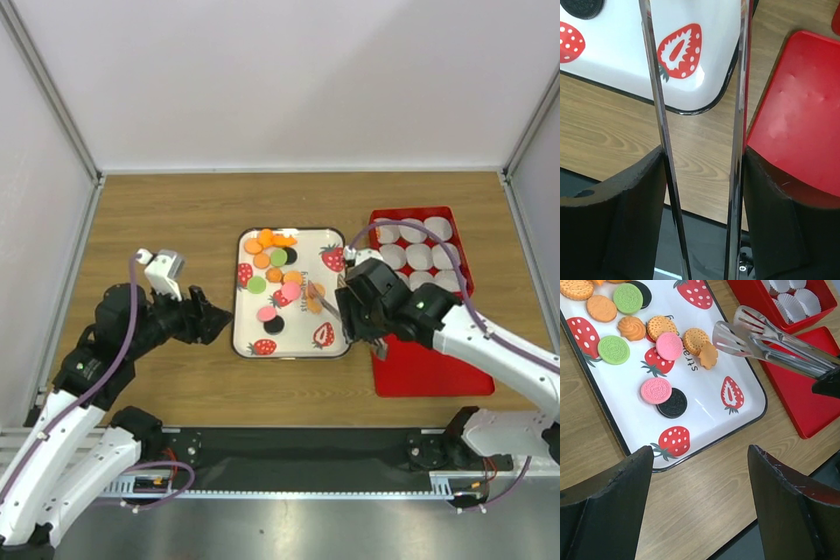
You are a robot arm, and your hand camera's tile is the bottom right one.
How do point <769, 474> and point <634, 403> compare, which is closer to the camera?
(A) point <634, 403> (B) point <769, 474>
B
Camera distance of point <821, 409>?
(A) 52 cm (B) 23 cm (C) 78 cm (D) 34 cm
A
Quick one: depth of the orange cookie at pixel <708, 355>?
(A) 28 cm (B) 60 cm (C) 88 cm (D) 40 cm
D
